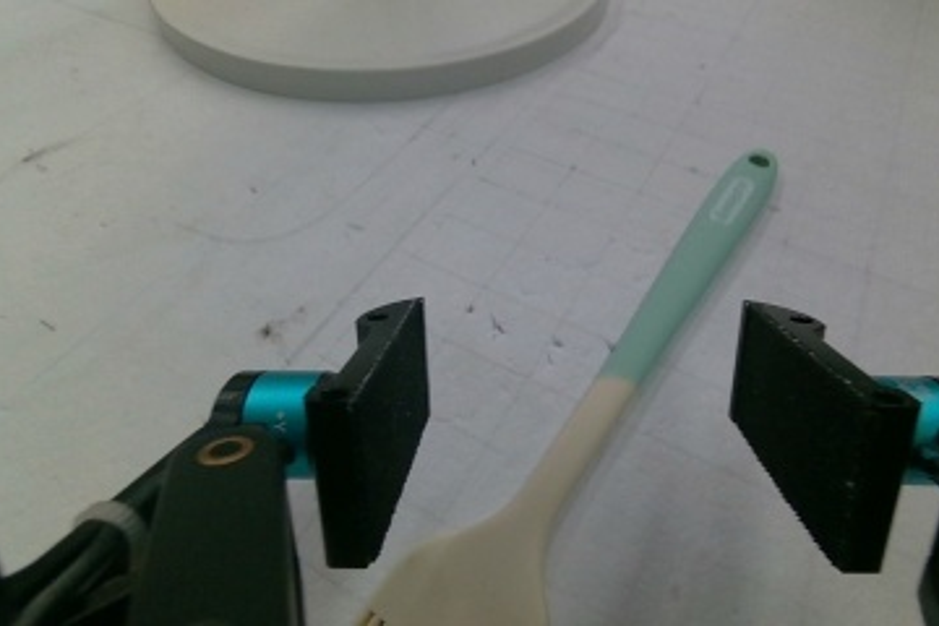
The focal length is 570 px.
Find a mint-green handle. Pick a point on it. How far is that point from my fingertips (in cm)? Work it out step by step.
Where the fingertips would meet: at (575, 350), depth ~ 11.4 cm
Mint-green handle: at (736, 202), depth ~ 18.0 cm
Forward = object depth - fingertip depth = 18.0 - 11.4 = 6.6 cm
Right of the fingertips ~ 5.7 cm
Down from the fingertips ~ -4.3 cm
Straight-line distance = sqrt(forward**2 + right**2 + down**2) = sqrt(6.6**2 + 5.7**2 + (-4.3)**2) = 9.7 cm
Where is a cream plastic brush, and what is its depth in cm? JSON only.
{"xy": [468, 580], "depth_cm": 10.7}
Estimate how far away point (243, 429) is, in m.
0.07
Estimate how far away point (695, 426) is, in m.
0.13
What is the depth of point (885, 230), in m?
0.18
